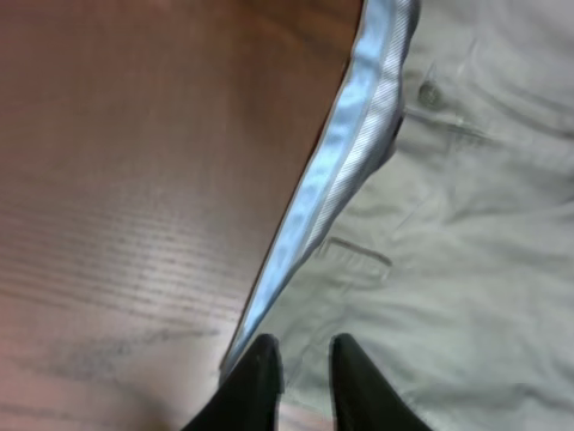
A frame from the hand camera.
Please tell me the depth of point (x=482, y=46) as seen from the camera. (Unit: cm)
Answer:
23.2 cm.
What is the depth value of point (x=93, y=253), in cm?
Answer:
23.1 cm.
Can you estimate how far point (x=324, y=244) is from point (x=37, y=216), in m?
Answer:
0.166 m.
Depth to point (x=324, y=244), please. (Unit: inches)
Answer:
9.8 in.
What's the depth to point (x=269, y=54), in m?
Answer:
0.218 m.
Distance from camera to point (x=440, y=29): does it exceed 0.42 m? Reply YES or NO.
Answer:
NO.
